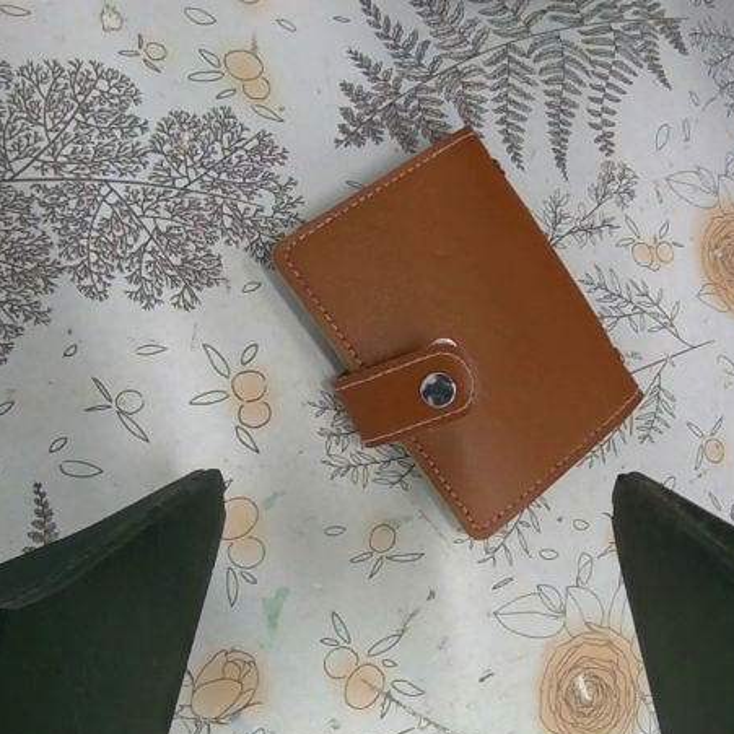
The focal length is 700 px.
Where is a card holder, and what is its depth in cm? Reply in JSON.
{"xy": [485, 381], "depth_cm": 20.9}
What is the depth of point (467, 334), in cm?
20.9
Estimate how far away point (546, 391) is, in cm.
21.6
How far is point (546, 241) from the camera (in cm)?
22.4
